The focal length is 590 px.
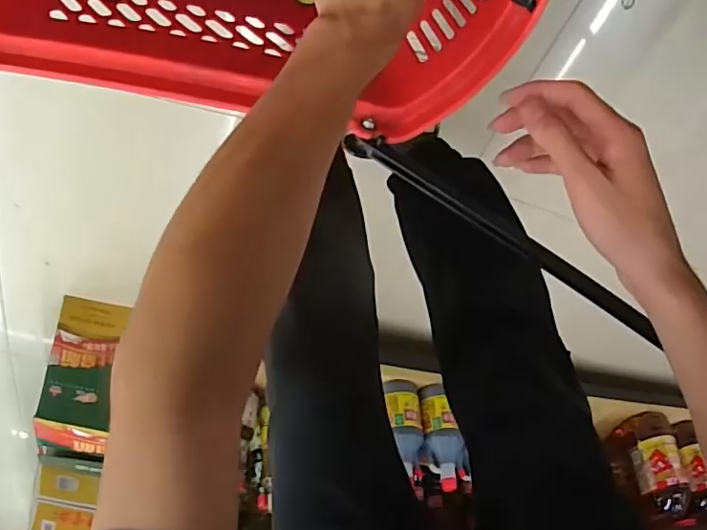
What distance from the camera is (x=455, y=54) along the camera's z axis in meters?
0.47

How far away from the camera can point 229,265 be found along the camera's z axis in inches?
10.74

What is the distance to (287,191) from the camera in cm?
30.4

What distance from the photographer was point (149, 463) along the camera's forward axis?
230mm

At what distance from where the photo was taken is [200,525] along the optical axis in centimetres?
22.2
